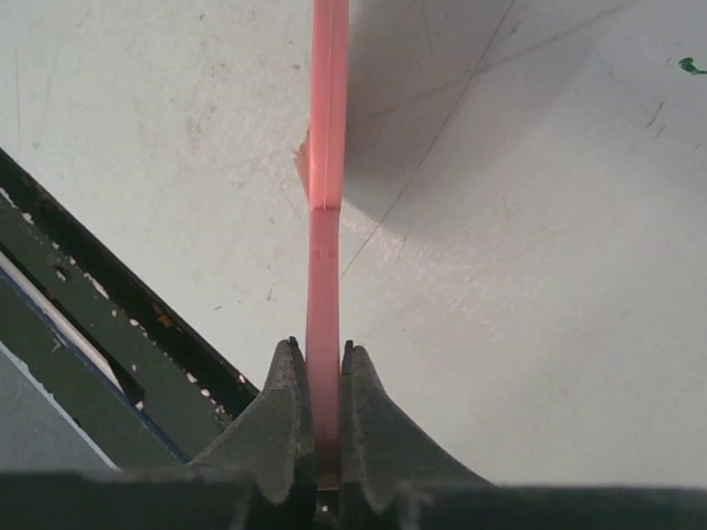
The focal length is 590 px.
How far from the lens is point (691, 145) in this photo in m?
0.214

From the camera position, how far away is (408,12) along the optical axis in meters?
0.248

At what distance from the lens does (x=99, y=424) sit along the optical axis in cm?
41.5

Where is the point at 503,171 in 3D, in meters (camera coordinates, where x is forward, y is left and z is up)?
(0.247, -0.062, 0.038)

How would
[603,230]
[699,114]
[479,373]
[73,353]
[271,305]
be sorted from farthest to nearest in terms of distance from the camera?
[73,353] > [271,305] > [479,373] > [603,230] > [699,114]

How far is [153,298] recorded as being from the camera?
374 mm

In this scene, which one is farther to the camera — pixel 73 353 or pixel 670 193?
pixel 73 353

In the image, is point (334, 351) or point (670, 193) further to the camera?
point (670, 193)

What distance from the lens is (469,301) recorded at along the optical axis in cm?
26.8

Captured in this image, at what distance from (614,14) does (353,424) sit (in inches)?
7.55

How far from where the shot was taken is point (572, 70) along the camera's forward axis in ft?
0.741

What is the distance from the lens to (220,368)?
0.369 meters

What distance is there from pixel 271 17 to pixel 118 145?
128 millimetres

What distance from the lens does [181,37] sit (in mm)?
304

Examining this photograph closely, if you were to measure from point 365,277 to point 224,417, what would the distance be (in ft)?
0.462

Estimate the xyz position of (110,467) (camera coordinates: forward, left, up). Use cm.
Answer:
(42.9, 18.2, -15.2)

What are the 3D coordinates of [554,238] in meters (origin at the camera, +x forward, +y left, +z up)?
(0.244, -0.082, 0.011)

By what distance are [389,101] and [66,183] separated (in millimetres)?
230

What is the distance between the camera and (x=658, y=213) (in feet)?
0.736

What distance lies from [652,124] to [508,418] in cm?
13.9

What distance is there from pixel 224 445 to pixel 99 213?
32.2cm

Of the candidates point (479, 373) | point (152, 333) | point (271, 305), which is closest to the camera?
point (479, 373)

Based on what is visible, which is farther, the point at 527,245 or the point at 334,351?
the point at 527,245
